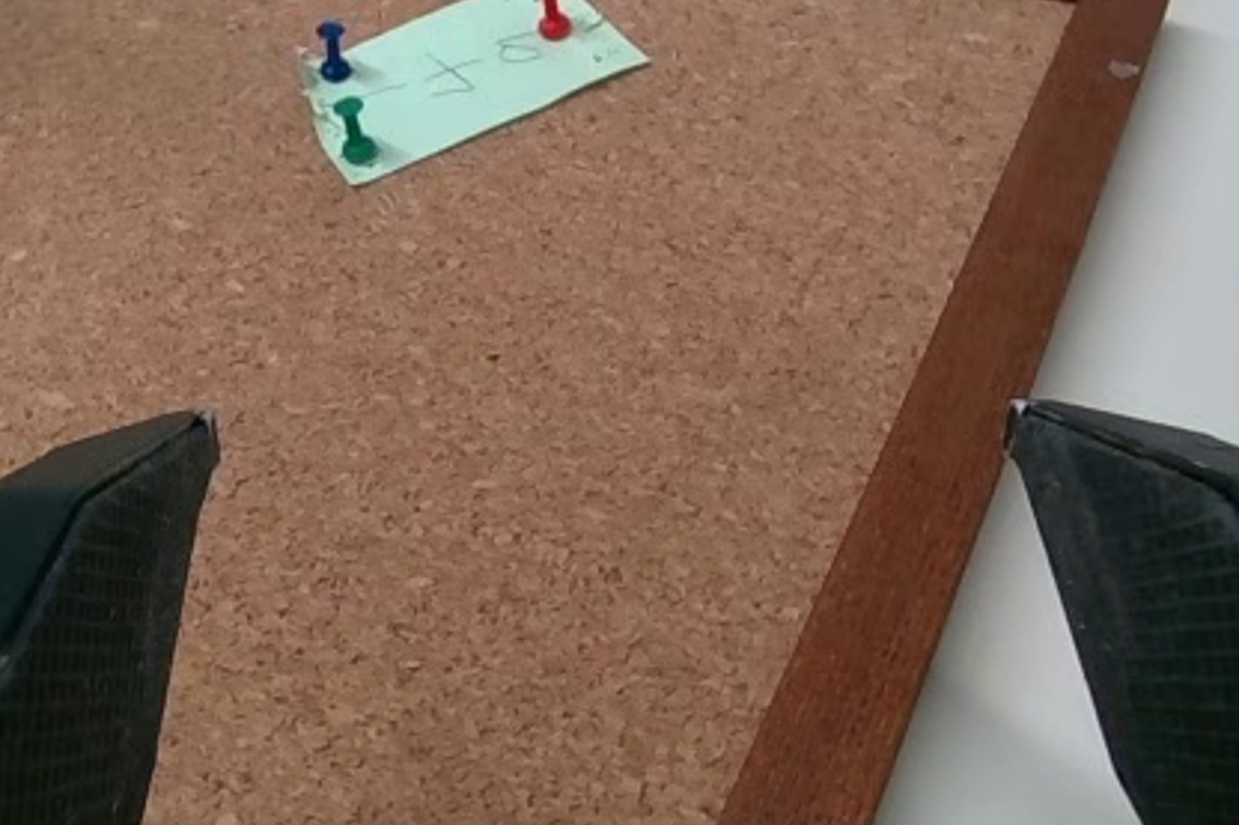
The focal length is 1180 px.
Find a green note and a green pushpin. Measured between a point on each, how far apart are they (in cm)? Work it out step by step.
Green note: pixel (469, 69), depth ~ 27.6 cm
Green pushpin: pixel (355, 147), depth ~ 25.6 cm
Offset in the image plane ~ 3.2 cm
Depth offset = 27.6 - 25.6 = 2.0 cm
Total distance = sqrt(offset in the image plane**2 + depth offset**2) = sqrt(3.2**2 + 2.0**2) = 3.8 cm
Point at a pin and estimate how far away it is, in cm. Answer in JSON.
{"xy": [555, 25], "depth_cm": 27.8}
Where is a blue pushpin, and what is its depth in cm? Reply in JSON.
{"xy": [338, 69], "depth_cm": 27.9}
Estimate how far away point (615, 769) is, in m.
0.16
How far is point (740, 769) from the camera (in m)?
0.16
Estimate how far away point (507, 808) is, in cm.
16.0
